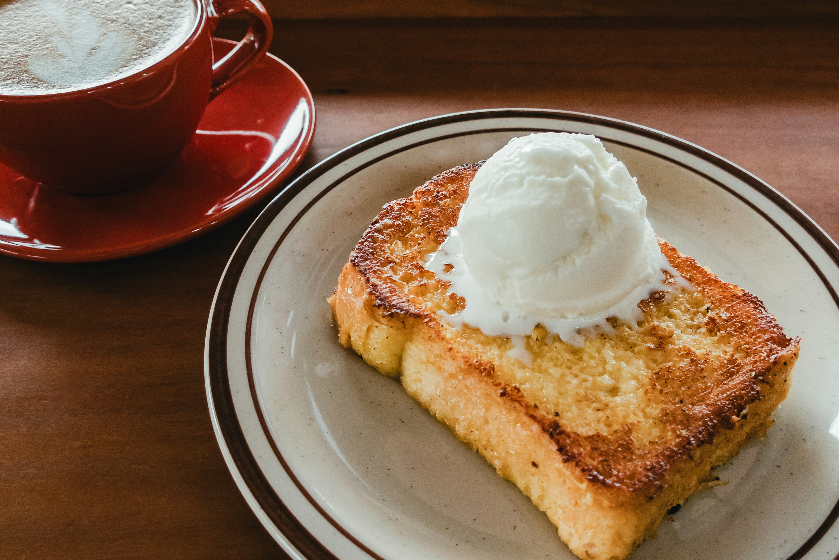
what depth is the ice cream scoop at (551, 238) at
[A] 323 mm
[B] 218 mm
B
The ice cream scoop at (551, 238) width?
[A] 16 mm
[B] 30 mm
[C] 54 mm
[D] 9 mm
C
